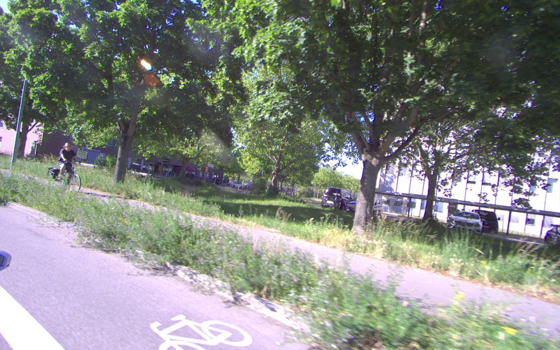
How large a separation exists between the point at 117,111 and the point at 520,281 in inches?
501

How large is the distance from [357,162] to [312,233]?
669 inches

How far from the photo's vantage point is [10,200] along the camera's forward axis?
24.0 feet

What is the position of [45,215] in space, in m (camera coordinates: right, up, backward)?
(-5.21, -0.70, -6.36)

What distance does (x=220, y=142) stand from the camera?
1472 centimetres

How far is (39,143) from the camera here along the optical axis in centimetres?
3977

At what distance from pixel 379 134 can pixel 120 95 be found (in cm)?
979

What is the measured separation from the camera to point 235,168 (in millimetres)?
63580

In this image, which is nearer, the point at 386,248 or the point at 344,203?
the point at 386,248

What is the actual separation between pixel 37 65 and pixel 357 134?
12.0m

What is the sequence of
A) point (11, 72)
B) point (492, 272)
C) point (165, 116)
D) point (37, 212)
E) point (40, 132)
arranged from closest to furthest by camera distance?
point (492, 272) < point (37, 212) < point (165, 116) < point (11, 72) < point (40, 132)

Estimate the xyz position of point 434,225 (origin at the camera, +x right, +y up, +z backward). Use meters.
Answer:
(9.08, -2.41, -17.05)

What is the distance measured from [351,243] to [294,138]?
15.0 metres

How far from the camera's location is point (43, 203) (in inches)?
248

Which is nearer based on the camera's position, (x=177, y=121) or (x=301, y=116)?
(x=301, y=116)

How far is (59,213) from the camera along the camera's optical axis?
6.27m

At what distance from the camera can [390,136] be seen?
25.8ft

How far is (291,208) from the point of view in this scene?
19.3m

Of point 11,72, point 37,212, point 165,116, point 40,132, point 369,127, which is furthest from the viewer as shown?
point 40,132

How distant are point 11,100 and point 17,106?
59 centimetres

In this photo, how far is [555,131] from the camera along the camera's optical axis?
711cm

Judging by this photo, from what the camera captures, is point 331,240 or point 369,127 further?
point 369,127

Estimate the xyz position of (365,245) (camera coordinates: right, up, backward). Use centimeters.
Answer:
(213, -153, -732)
